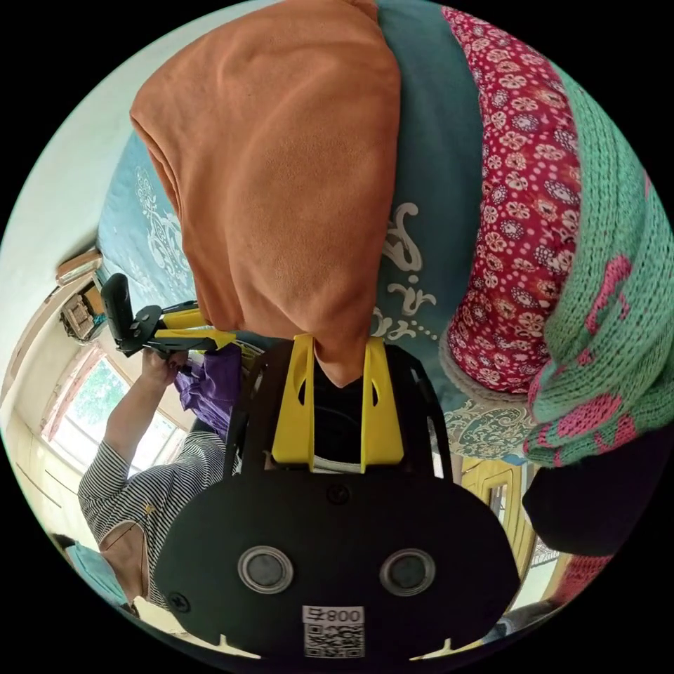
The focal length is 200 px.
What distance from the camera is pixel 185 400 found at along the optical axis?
352mm
